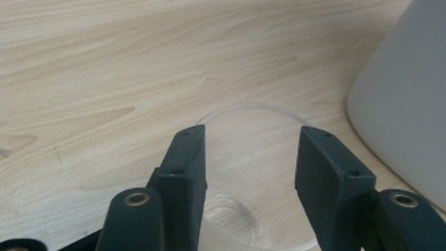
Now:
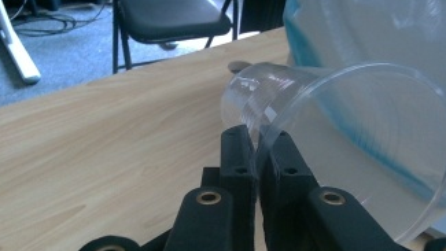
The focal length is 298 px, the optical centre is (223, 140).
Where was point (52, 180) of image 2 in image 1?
[98, 71]
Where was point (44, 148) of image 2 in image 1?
[90, 33]
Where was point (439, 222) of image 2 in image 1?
out of view
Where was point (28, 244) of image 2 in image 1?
[66, 140]
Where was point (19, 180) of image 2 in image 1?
[60, 64]
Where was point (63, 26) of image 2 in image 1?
out of view
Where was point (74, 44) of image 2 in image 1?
out of view
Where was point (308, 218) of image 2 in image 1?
on the gripper
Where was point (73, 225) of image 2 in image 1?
[119, 128]
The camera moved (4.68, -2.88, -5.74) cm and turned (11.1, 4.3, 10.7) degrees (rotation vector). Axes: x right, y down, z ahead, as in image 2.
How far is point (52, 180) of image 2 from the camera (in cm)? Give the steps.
In image 1: (98, 71)
Lens distortion: small
With the camera's turn undone = (98, 71) rotated by (-11.1, -4.3, -10.7) degrees = (68, 155)
Disparity in y = 155 − 180 = -25 px
Pixels from centre = 155 − 140 = 15 px
Depth = (focal length × move down − pixels from centre × move ahead) / disparity = (298 × (-2.88) − 15 × (-5.74)) / (-25) = (-858.24 − (-86.1)) / (-25) = -772.14 / (-25) = 30.9 cm
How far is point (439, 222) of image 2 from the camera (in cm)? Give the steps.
In image 1: out of view, so can't triangulate
Depth by eye ≈ 28.9 cm
